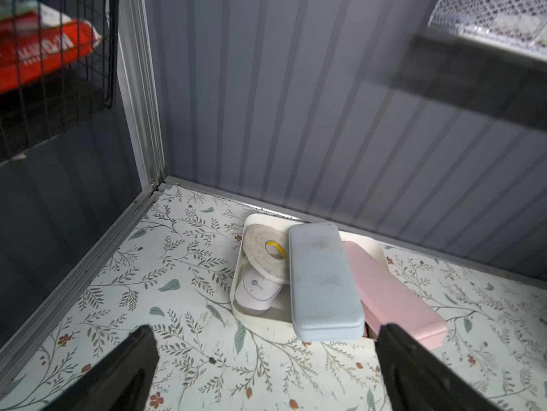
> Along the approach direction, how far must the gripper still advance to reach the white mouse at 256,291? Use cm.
About 19 cm
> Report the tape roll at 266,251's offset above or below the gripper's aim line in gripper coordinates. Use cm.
15 cm down
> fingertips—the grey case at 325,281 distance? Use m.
About 0.24 m
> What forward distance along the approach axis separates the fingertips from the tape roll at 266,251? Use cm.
About 25 cm
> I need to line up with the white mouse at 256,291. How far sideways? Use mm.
10 mm to the left
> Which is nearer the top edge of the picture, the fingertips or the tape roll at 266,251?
The tape roll at 266,251
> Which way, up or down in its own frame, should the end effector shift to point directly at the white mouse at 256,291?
Down
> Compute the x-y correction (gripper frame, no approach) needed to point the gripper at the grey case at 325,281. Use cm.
9 cm to the right / 14 cm down
